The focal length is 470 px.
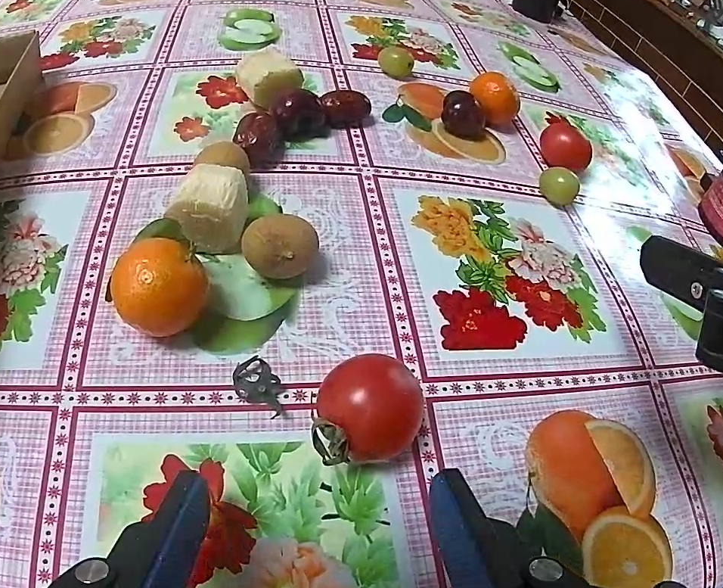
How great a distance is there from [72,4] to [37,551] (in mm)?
478

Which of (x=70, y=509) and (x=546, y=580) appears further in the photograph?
(x=70, y=509)

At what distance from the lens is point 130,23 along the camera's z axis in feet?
1.010

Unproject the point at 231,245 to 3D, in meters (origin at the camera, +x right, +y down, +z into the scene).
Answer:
(-0.051, -0.020, 0.180)

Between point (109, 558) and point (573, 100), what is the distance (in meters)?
0.438

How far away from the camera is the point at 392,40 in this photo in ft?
1.144

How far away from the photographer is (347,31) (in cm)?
34.4

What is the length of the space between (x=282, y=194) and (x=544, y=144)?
17.2 cm

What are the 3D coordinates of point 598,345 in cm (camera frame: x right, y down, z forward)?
(10.9, 2.0, 19.3)

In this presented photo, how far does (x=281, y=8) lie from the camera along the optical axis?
0.353 meters

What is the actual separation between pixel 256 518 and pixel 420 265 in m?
0.124

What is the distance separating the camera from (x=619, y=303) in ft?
0.701

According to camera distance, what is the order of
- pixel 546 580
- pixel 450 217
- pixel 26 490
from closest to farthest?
1. pixel 546 580
2. pixel 26 490
3. pixel 450 217

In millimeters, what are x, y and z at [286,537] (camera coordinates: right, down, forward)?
(-21, 70, 121)

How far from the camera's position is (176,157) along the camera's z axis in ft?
0.714

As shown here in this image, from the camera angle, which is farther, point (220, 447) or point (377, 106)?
point (377, 106)

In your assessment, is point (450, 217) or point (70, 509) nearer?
point (70, 509)

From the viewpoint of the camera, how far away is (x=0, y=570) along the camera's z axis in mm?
90

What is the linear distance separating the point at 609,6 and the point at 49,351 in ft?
4.698

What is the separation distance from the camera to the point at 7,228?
0.562 feet

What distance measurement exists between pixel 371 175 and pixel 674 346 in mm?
182

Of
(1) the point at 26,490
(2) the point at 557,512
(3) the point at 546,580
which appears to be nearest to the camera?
(3) the point at 546,580

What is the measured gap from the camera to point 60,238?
0.174 m
